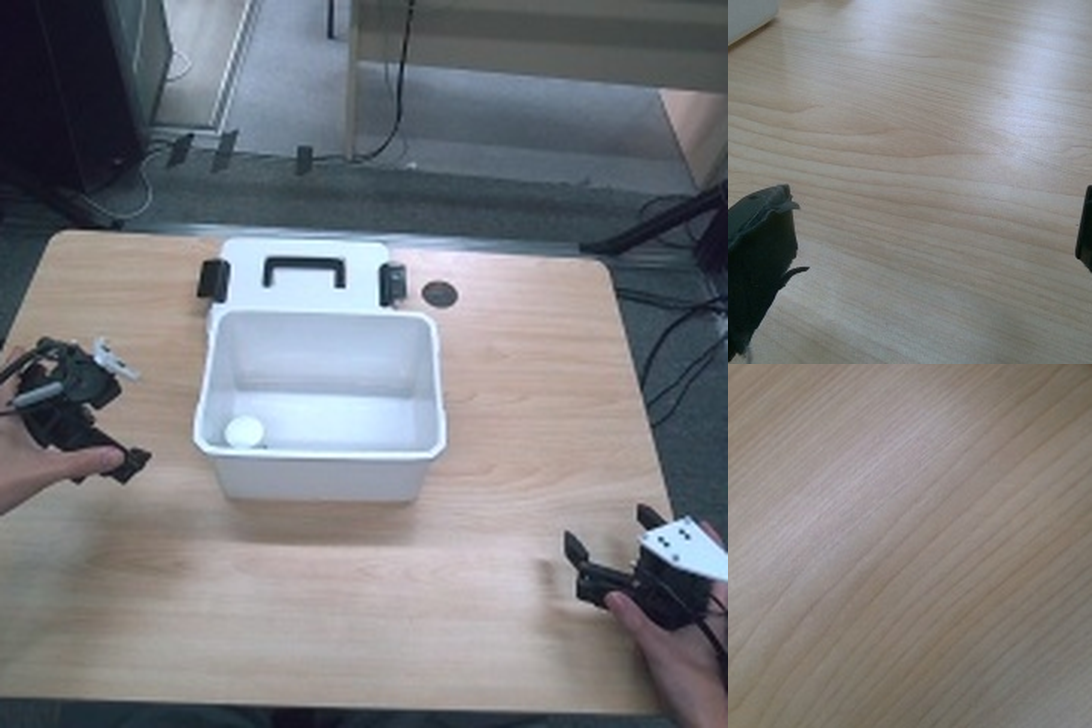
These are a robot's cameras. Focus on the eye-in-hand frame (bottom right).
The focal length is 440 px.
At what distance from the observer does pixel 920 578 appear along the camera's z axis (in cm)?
17.7

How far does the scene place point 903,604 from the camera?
17.7 cm

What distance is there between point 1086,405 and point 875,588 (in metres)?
0.109

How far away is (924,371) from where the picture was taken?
0.179 meters

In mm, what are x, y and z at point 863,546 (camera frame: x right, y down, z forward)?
(-19, 0, 178)

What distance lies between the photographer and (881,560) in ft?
0.583

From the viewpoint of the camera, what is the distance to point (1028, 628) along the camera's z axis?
175 millimetres

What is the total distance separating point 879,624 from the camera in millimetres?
177

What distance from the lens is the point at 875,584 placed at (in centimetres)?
17.8

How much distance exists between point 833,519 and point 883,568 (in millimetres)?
29

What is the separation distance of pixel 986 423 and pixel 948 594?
70 millimetres

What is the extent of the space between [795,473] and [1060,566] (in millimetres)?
113

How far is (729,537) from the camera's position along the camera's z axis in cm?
18.1

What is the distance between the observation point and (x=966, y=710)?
17.5 cm

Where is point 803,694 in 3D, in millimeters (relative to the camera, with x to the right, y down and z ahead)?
(-44, 61, 178)

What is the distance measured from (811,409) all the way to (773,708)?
0.127 m

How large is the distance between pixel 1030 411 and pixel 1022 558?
0.191ft

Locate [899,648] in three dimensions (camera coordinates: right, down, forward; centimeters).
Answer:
(-0.5, 4.1, 17.7)
